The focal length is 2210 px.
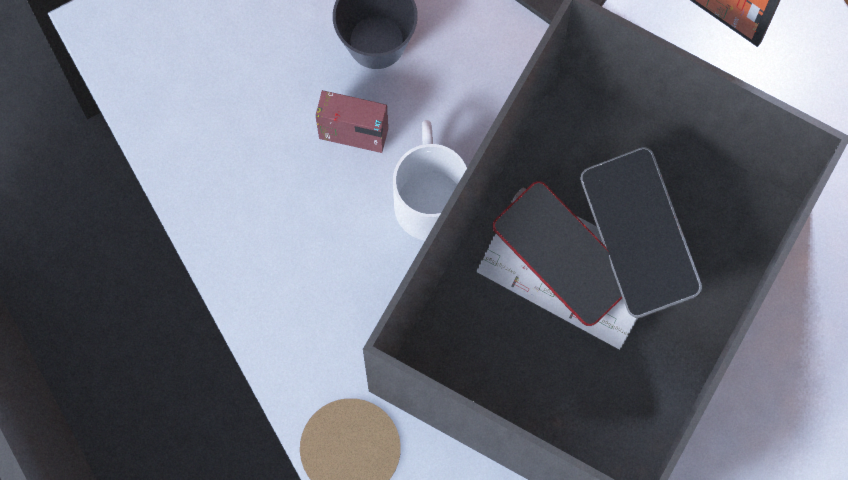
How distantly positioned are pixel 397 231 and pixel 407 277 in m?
0.242

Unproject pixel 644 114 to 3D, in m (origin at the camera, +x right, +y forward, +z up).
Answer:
(0.230, 2.296, 0.131)

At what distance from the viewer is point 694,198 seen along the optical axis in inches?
89.74

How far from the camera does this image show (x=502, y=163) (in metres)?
2.255

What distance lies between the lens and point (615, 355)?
2239 mm

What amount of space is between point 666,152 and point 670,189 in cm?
4.0

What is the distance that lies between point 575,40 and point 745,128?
0.190 meters

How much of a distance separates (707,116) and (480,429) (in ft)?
1.305

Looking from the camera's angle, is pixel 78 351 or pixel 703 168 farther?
pixel 78 351

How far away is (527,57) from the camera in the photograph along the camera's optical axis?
2.320 metres

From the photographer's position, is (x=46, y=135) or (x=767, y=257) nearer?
(x=767, y=257)

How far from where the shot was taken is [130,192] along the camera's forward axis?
9.758 ft

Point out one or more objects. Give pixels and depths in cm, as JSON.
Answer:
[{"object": "phone", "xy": [560, 252], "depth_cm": 217.7}]

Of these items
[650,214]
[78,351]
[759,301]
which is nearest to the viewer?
[759,301]

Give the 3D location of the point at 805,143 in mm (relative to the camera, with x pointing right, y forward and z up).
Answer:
(368, 2127, 93)

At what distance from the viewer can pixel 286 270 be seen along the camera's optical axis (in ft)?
7.428

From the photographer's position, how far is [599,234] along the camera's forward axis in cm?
220.4

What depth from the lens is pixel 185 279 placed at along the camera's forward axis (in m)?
2.945
